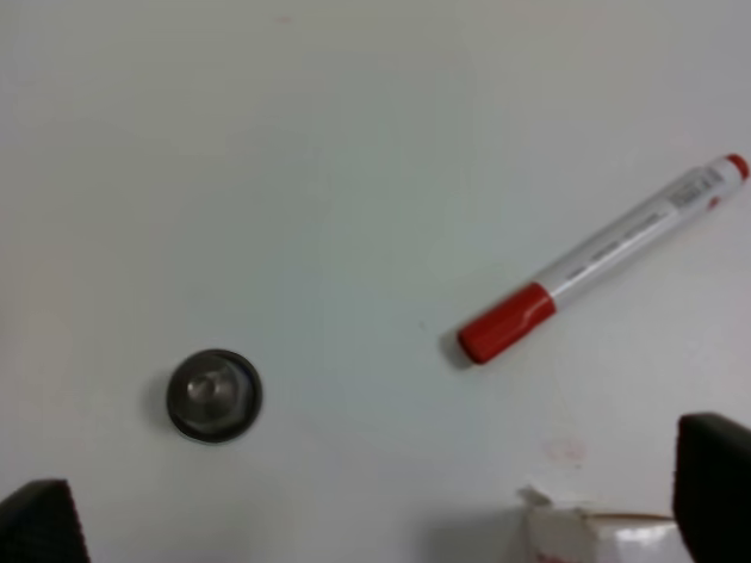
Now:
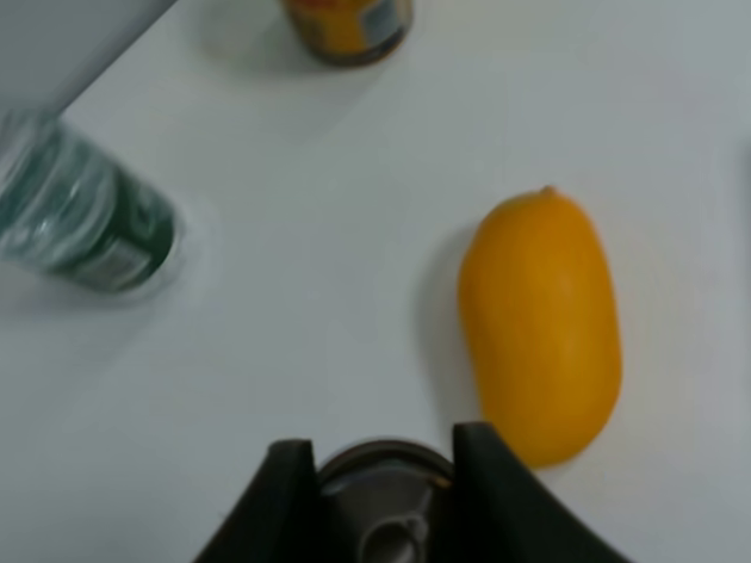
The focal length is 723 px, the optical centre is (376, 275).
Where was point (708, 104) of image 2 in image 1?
[351, 430]
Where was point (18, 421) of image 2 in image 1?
out of view
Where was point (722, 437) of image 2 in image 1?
out of view
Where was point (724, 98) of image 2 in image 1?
[370, 421]
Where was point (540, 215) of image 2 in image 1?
out of view
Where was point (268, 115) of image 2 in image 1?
out of view
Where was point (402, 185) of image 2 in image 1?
out of view
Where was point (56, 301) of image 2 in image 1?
out of view
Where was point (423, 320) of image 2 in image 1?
out of view
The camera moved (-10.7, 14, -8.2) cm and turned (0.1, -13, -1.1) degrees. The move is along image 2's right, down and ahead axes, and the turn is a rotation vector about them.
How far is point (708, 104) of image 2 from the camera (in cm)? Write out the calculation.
In image 1: (351, 430)
Lens distortion: small
Corrected for the turn = (351, 430) rotated by (-0.1, 13, 1.1) degrees = (514, 435)
Disparity in y = 435 - 104 = 331 px
Pixels from centre = 435 - 275 = 160 px
Depth = (focal length * move down - pixels from centre * move ahead) / disparity = (723 * 14 - 160 * (-8.2)) / 331 = (10122 - (-1312)) / 331 = 11434 / 331 = 34.5 cm
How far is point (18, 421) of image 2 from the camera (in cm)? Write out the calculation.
In image 1: out of view, so can't triangulate
Depth by eye: about 36.6 cm
